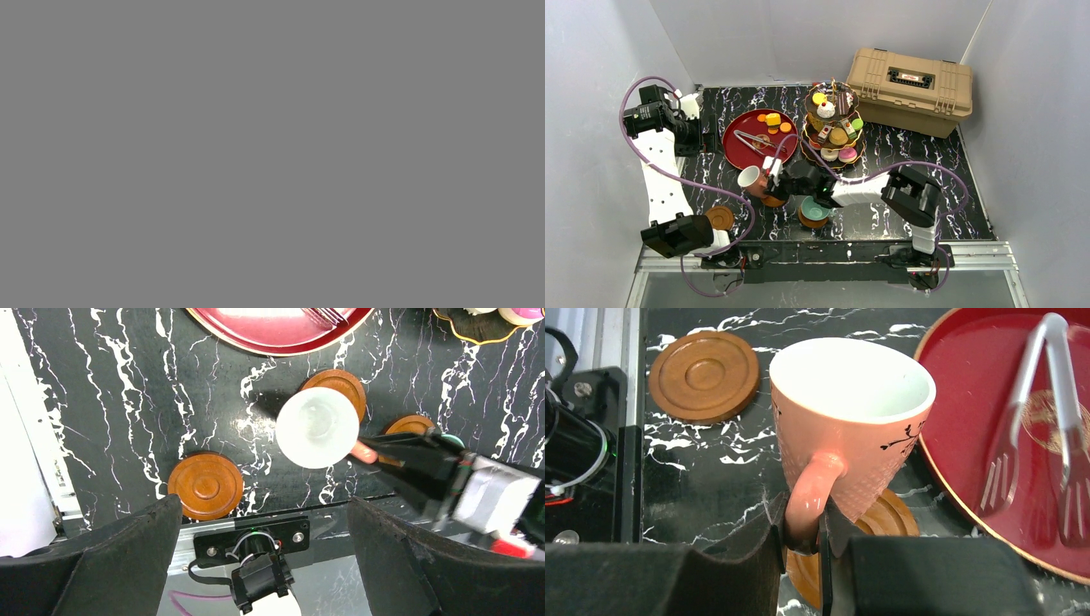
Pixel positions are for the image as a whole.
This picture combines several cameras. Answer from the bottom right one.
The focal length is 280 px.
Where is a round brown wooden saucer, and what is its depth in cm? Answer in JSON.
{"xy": [885, 520], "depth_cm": 22.7}
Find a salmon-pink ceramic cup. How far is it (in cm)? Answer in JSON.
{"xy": [853, 429], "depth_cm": 11.0}
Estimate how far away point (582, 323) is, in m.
0.32
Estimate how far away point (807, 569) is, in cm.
21.3
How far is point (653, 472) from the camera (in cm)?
25.1
